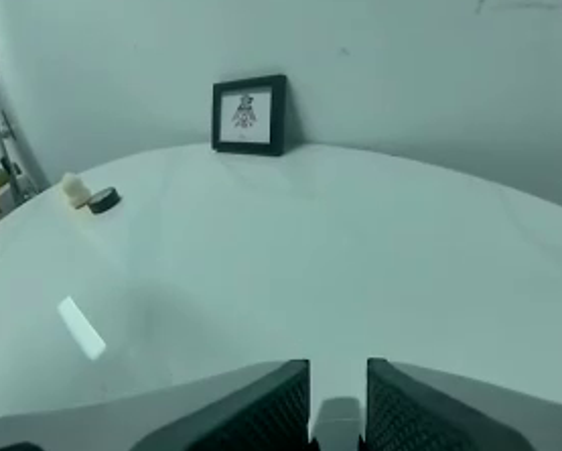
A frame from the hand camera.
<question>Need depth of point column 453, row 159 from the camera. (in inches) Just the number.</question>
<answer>12</answer>
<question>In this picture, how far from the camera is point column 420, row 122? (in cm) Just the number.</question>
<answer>32</answer>
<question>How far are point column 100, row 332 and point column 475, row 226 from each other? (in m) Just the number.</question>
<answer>0.33</answer>
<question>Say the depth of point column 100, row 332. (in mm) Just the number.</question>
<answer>242</answer>
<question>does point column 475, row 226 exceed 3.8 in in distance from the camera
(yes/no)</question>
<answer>yes</answer>
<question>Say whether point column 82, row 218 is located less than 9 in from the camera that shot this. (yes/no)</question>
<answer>no</answer>
